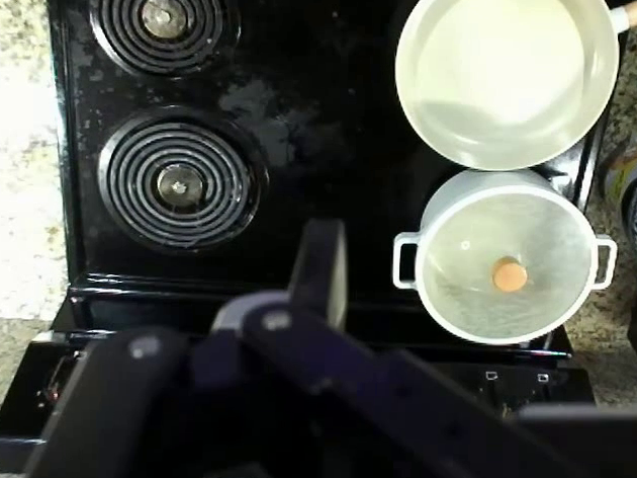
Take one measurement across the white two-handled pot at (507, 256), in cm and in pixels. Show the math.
Real size: about 23.9 cm
Opposite edges: (443, 326), (560, 196)
Size in the image = sqrt((560 - 443)^2 + (326 - 196)^2) = 175 px
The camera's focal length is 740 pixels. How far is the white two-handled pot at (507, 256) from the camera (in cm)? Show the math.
Depth = focal length * real size / size in the image = 740 * 23.9 / 175 = 101.1 cm
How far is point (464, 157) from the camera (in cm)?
100.5
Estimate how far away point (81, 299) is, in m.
1.085
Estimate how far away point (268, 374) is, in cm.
10.7
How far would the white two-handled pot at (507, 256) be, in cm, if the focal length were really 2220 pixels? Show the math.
Depth = focal length * real size / size in the image = 2220 * 23.9 / 175 = 303.2 cm
